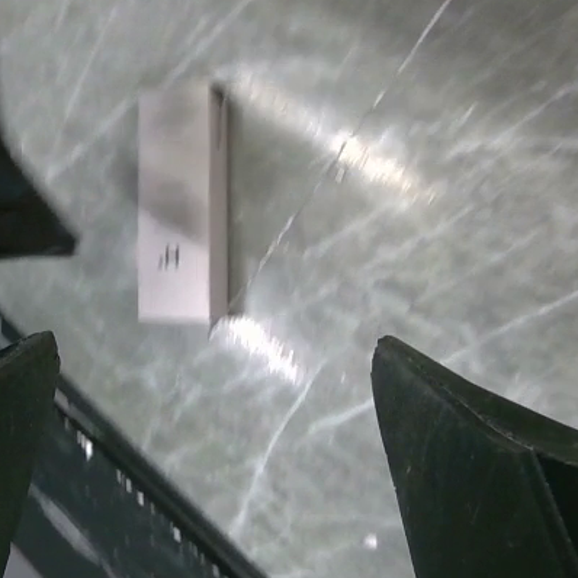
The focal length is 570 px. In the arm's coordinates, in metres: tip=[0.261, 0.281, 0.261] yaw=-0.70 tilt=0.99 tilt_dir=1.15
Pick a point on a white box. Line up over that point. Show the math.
White box: pixel (182, 119)
Spot straight below the gripper: (370, 324)
Gap right in the image ≈ -0.125 m
Gap up in the image ≈ 0.145 m
Image right, in the arm's axes = (cos(yaw), sin(yaw)) = (cos(-0.70), sin(-0.70)) = (0.765, -0.644)
Image up, in the arm's axes = (-sin(yaw), cos(yaw)) = (0.644, 0.765)
Move = gap right · image right + gap up · image up = -0.125 · (0.765, -0.644) + 0.145 · (0.644, 0.765) = (-0.002, 0.191) m
Target = tip + move = (0.261, 0.281) + (-0.002, 0.191) = (0.259, 0.472) m
Distance to move = √((-0.002)² + 0.191²) = 0.191 m
Lined up before moving (within 0.02 m)? 0.191 ≥ 0.02, so no
